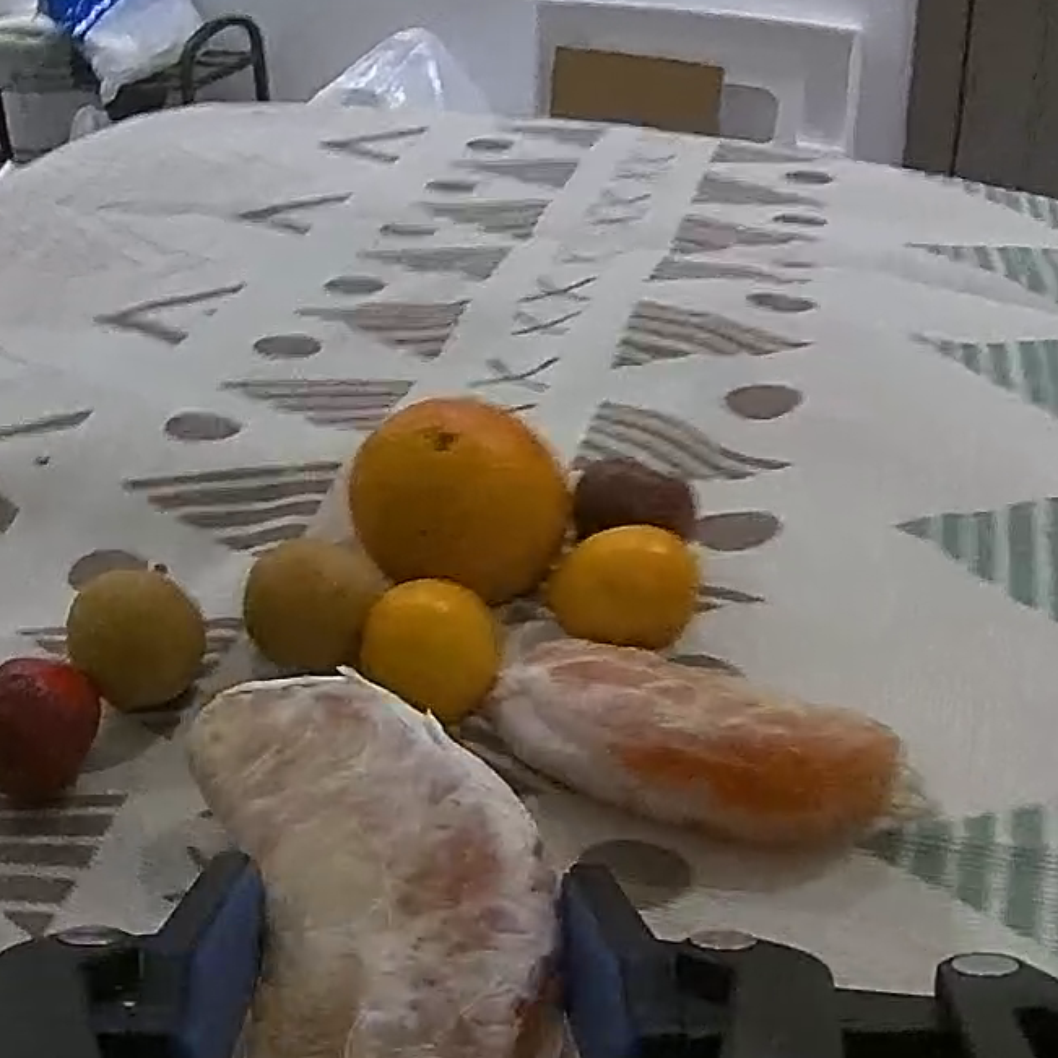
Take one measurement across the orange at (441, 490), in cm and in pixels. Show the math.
Actual span ≈ 4.3 cm
Endpoints: (352, 469), (568, 522)
Span in the image = √((568 − 352)² + (522 − 469)²) = 222 px
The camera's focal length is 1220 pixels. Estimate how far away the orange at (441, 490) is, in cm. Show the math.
Distance from the camera = focal length × actual span ÷ span in the image = 1220 × 4.3 ÷ 222 = 23.6 cm
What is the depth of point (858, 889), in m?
0.18
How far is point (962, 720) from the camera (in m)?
0.20
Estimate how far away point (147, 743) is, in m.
0.22
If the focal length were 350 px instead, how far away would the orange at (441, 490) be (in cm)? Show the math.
Distance from the camera = focal length × actual span ÷ span in the image = 350 × 4.3 ÷ 222 = 6.8 cm
